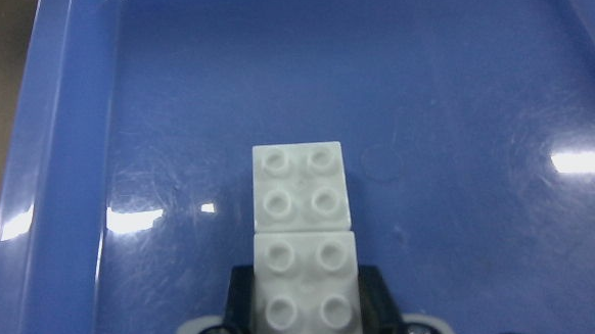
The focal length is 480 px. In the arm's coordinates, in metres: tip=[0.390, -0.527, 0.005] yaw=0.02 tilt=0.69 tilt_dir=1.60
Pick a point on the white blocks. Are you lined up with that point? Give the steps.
White blocks: at (301, 238)
Going straight down, the gripper lands at: (304, 295)
Error right in the picture ≈ -0.002 m
Error up in the picture ≈ 0.013 m
Picture right, in the arm's axes = (cos(yaw), sin(yaw)) = (cos(0.02), sin(0.02)) = (1.000, 0.020)
Picture up, in the arm's axes = (-sin(yaw), cos(yaw)) = (-0.020, 1.000)
Move = error right × picture right + error up × picture up = -0.002 × (1.000, 0.020) + 0.013 × (-0.020, 1.000) = (-0.002, 0.013) m
Target = tip + move = (0.390, -0.527) + (-0.002, 0.013) = (0.388, -0.514) m
Length of the move = √((-0.002)² + 0.013²) = 0.013 m
Lined up (within 0.02 m)? 0.013 < 0.02, so yes
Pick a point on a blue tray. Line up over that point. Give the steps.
Blue tray: at (63, 135)
Going straight down, the gripper lands at: (304, 295)
Error right in the picture ≈ -0.087 m
Error up in the picture ≈ 0.055 m
Picture right, in the arm's axes = (cos(yaw), sin(yaw)) = (cos(0.02), sin(0.02)) = (1.000, 0.020)
Picture up, in the arm's axes = (-sin(yaw), cos(yaw)) = (-0.020, 1.000)
Move = error right × picture right + error up × picture up = -0.087 × (1.000, 0.020) + 0.055 × (-0.020, 1.000) = (-0.088, 0.053) m
Target = tip + move = (0.390, -0.527) + (-0.088, 0.053) = (0.302, -0.474) m
Length of the move = √((-0.088)² + 0.053²) = 0.103 m
Lined up before moving (within 0.02 m)? 0.103 ≥ 0.02, so no
